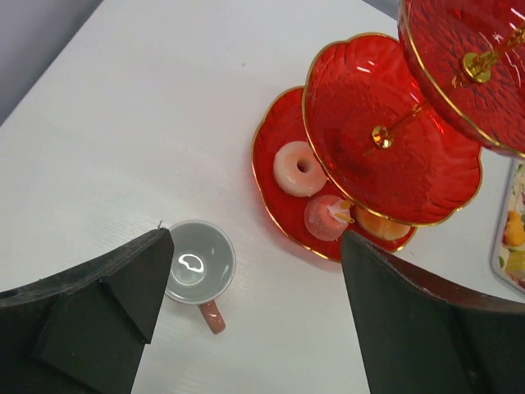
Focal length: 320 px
**In a pixel editor, which arrow, left or right, would you hold to drag a marker placed on the pink doughnut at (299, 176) over to the cup?**
left

**If the cup were shoved sideways into the pink doughnut, which side of the cup would take the hit, left or right, as the camera sees it?**
right

